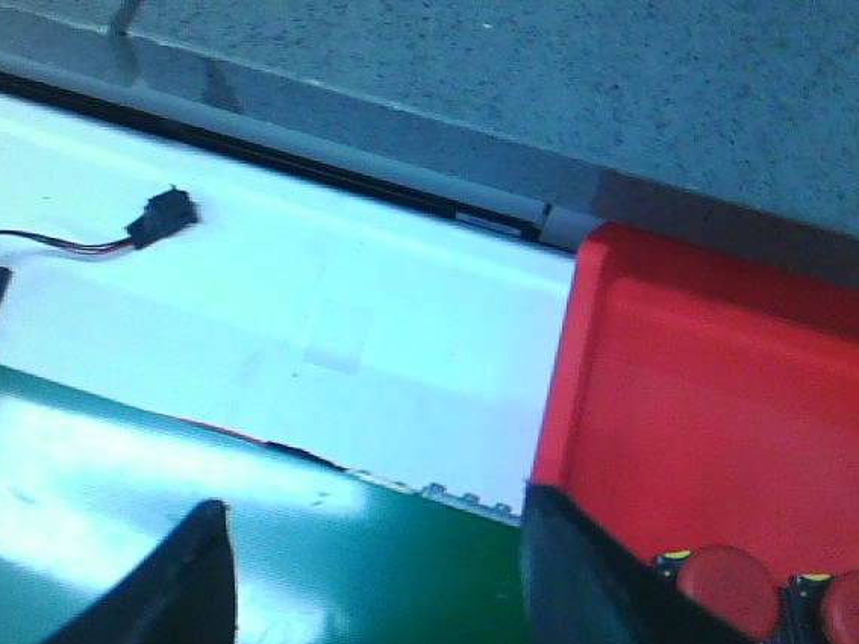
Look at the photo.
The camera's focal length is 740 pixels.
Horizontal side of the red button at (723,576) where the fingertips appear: left
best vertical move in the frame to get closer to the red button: down
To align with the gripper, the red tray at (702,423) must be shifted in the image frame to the left.
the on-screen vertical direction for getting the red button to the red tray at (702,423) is up
